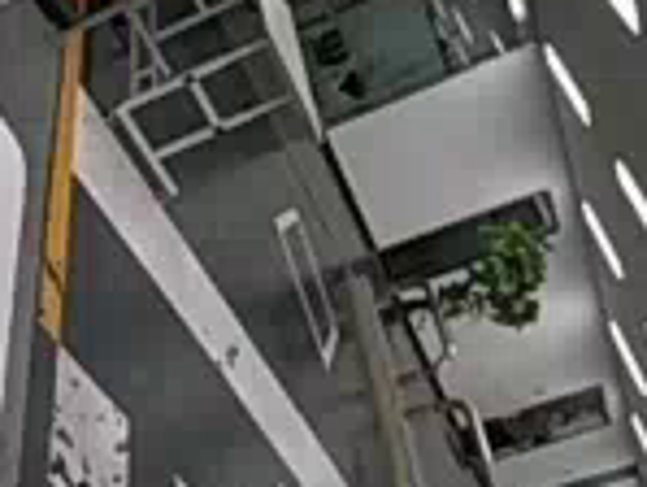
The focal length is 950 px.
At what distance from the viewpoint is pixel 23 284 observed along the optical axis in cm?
249.6

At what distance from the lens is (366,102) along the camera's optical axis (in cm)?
833.9

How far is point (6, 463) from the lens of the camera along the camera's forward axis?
2.062 meters

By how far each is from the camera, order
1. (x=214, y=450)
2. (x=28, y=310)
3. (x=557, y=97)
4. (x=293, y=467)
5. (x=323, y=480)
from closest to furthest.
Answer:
(x=28, y=310) < (x=214, y=450) < (x=293, y=467) < (x=323, y=480) < (x=557, y=97)

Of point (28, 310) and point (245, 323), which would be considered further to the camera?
point (245, 323)

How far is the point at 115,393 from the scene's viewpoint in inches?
110.07

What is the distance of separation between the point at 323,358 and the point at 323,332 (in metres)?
0.327

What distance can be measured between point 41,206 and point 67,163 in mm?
379

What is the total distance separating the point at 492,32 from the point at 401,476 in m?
3.789

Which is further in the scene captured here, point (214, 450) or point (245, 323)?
point (245, 323)

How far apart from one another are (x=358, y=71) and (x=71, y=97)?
509.8 cm

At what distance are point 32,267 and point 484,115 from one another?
6407 mm

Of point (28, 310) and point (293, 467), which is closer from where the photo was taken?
point (28, 310)

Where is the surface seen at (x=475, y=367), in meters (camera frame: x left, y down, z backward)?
(-1.408, 1.187, -9.144)

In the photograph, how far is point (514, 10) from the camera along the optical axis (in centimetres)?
832.5

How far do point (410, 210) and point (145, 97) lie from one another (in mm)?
5038

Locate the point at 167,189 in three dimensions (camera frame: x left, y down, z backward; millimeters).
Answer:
(688, -235, -4093)

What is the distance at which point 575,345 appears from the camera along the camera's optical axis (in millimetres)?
9213

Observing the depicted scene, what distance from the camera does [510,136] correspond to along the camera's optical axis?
8588 millimetres

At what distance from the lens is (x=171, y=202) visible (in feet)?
13.658

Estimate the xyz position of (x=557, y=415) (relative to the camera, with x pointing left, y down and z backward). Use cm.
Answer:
(-224.1, 168.2, -942.3)

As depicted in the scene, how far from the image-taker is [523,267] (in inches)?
343.25

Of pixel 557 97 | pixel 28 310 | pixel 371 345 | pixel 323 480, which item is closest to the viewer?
pixel 28 310
